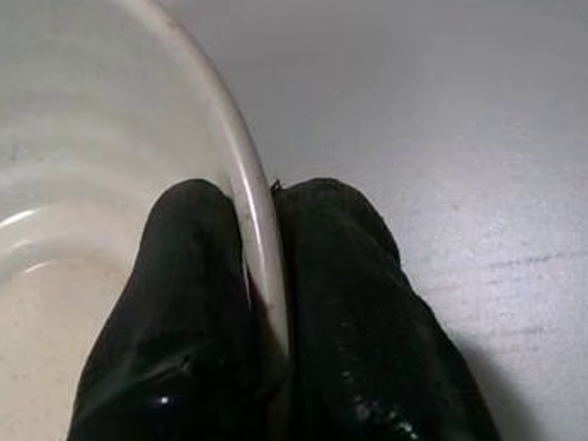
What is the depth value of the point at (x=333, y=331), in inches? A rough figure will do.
Approx. 3 inches
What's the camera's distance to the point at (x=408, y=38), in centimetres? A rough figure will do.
Approx. 18 centimetres
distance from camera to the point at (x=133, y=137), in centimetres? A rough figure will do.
Approx. 13 centimetres
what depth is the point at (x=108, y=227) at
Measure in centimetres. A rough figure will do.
Approx. 14 centimetres
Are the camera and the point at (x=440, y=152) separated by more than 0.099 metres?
Yes
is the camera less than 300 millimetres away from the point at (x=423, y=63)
Yes
